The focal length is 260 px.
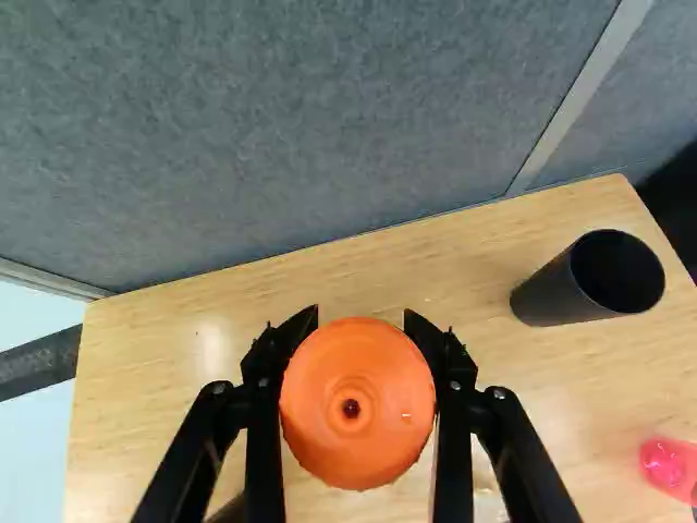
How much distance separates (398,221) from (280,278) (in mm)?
256

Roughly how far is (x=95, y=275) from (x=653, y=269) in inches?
32.24

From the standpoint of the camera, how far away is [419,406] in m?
0.104

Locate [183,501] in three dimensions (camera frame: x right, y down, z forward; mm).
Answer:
(-56, 74, 82)

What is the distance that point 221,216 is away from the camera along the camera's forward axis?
406 millimetres

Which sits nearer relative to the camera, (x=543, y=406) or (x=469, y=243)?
(x=543, y=406)

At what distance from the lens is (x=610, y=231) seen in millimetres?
266

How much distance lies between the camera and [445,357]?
13.7cm

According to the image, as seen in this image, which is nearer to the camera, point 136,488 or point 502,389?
point 502,389

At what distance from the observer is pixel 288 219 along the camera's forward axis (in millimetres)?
448

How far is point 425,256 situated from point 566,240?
0.240 meters

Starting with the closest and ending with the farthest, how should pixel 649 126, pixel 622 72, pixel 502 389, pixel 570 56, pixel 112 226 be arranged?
pixel 502 389 < pixel 570 56 < pixel 622 72 < pixel 112 226 < pixel 649 126

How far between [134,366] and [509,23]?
717mm

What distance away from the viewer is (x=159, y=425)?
1.397ft

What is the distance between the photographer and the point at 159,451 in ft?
1.351

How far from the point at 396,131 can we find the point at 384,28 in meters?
0.112

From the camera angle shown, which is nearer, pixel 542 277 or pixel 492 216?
pixel 542 277

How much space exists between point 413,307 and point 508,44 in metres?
0.346

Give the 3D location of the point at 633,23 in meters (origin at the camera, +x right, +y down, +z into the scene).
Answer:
(0.285, -0.258, 0.248)

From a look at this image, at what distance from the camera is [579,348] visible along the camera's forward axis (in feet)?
1.264

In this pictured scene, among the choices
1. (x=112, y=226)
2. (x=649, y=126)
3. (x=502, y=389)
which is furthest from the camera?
(x=649, y=126)

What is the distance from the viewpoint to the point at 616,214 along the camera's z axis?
0.446 metres

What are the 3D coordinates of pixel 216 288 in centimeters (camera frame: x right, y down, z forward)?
(-27.1, 3.0, 49.8)
